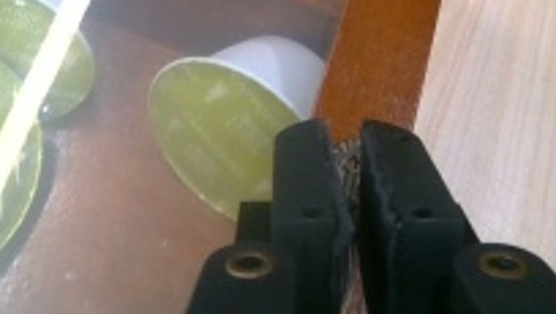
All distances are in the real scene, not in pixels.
<question>how far away is the spot at pixel x=34, y=45 from the spot at pixel x=243, y=126
No need to be exact.</question>
<answer>44 mm</answer>
<question>Which is nearer to us in this shot, the spot at pixel x=527, y=64 or the spot at pixel x=243, y=126?</question>
<answer>the spot at pixel x=243, y=126</answer>
<question>When you look at this photo, can you tell me which of the two, the spot at pixel x=31, y=80 or the spot at pixel x=527, y=66, is positioned farther away from the camera that took it?</question>
<answer>the spot at pixel x=527, y=66</answer>
